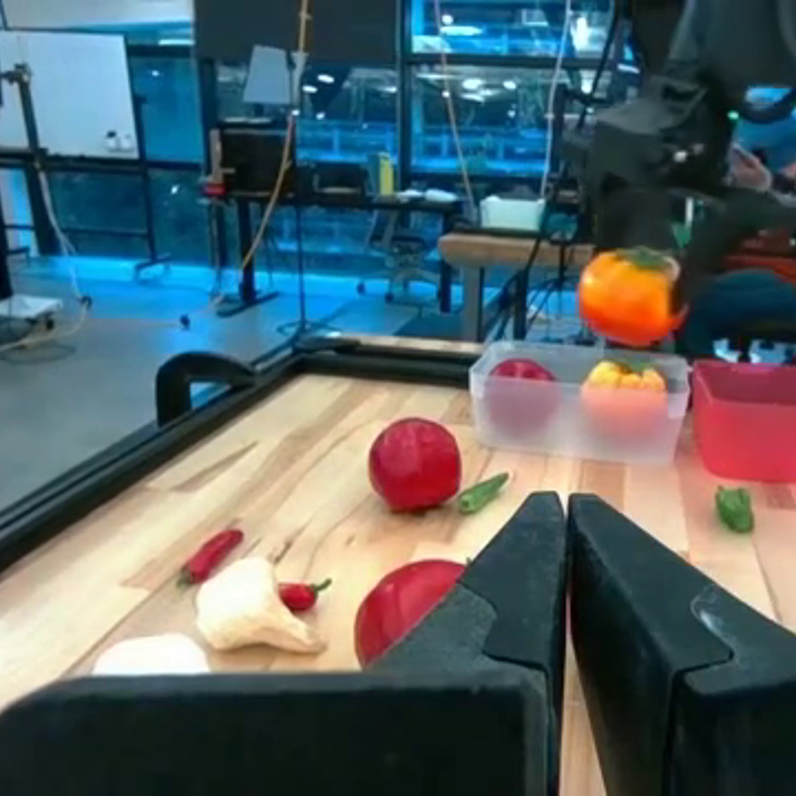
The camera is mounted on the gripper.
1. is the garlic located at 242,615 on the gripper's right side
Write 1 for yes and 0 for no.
0
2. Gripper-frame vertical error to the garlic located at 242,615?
Down: 0.161 m.
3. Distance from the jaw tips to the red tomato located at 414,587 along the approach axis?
Approximately 0.173 m.
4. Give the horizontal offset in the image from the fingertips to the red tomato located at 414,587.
Left: 0.048 m.
